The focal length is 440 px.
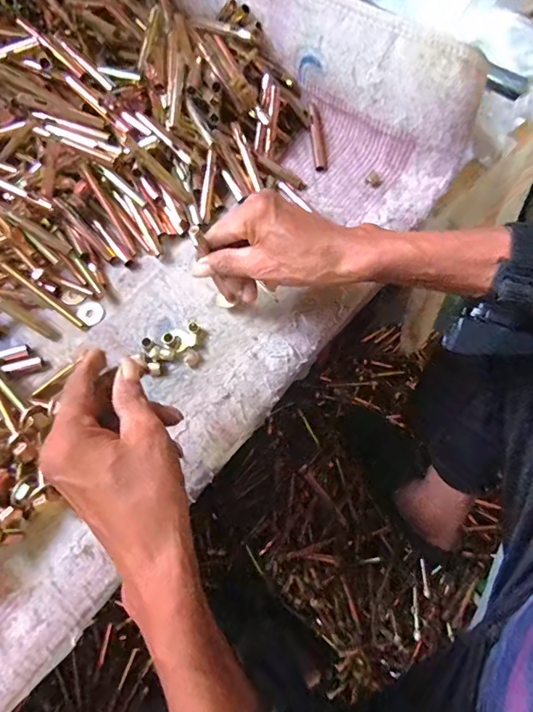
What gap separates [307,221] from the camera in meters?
0.345

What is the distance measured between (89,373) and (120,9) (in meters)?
0.472

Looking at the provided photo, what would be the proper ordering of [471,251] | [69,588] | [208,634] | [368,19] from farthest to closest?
[368,19] > [69,588] > [471,251] > [208,634]

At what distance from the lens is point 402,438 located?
2.665 ft

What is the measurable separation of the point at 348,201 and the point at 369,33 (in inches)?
6.28

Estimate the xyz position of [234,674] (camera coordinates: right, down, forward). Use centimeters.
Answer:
(-1.8, 18.2, 25.8)

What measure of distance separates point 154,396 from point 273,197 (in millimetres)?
213

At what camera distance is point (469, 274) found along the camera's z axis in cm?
32.1

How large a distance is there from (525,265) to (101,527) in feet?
1.060

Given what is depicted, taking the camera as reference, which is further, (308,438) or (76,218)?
(308,438)

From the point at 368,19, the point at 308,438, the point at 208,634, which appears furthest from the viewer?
the point at 308,438

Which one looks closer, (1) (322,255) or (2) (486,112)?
(1) (322,255)

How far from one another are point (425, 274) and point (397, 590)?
1.936 feet

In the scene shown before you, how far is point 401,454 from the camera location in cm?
79.8

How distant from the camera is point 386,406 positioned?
840 mm

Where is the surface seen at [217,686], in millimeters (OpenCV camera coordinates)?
(-26, 176, 241)

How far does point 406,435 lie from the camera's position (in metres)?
0.813

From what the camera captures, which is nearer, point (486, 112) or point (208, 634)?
point (208, 634)

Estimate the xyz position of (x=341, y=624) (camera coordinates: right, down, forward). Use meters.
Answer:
(0.118, 0.420, 0.700)

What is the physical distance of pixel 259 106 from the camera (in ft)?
1.596

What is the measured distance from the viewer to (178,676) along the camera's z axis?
0.236 meters

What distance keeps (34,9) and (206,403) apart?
50.1 cm

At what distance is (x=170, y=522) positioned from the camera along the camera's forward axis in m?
0.250
